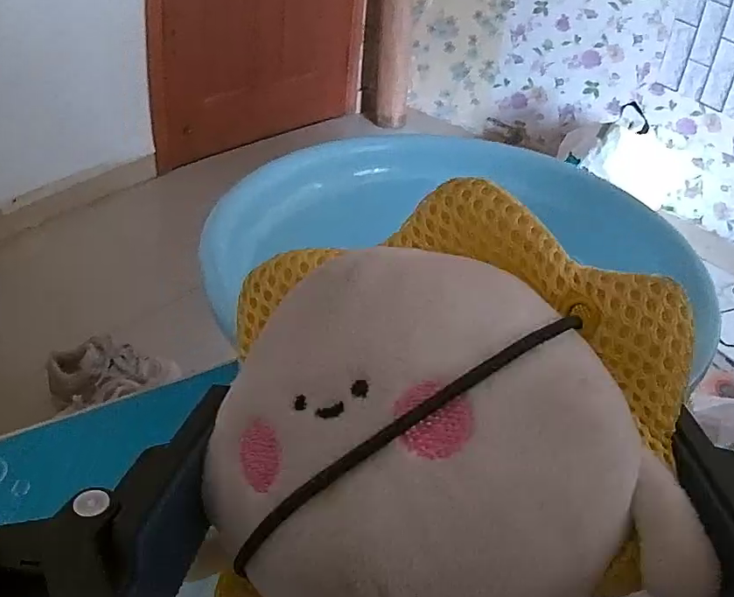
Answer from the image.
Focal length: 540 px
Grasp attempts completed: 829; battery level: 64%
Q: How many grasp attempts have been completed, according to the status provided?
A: According to the status, 829 grasp attempts have been completed.
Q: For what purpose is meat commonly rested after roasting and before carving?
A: Meat is rested so that it retains more of its juices when it is carved.
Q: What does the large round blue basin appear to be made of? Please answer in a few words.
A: Smooth, shiny plastic
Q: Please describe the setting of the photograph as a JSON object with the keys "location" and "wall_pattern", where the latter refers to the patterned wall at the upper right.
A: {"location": "indoor room", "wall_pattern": "floral"}
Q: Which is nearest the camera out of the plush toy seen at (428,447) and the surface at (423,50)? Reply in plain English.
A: It's the plush toy seen at (428,447).
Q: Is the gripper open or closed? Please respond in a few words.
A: Open, around an object
